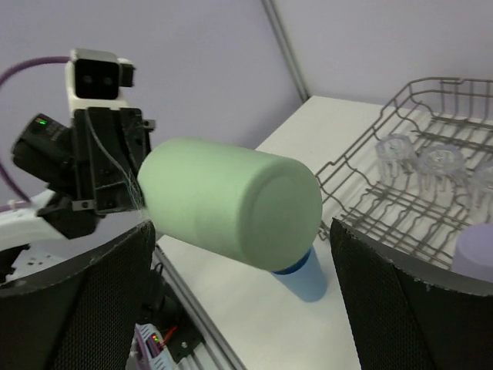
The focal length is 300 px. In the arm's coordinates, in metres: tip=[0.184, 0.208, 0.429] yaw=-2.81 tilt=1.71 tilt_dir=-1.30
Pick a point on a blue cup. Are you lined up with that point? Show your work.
Blue cup: at (303, 277)
Spot straight below the gripper: below the image
Offset right in the image: about -0.050 m
Offset up in the image: about 0.165 m
Image right, in the arm's axes = (cos(yaw), sin(yaw)) = (cos(-2.81), sin(-2.81)) = (-0.946, -0.326)
Image up, in the arm's axes = (-sin(yaw), cos(yaw)) = (0.326, -0.946)
Move = offset right * image right + offset up * image up = -0.050 * (-0.946, -0.326) + 0.165 * (0.326, -0.946) = (0.101, -0.140) m
Goal = tip + move = (0.184, 0.208) + (0.101, -0.140) = (0.285, 0.068) m
Length of the move = sqrt(0.101^2 + (-0.140)^2) = 0.173 m
Lined up (within 0.02 m)? 0.173 >= 0.02, so no
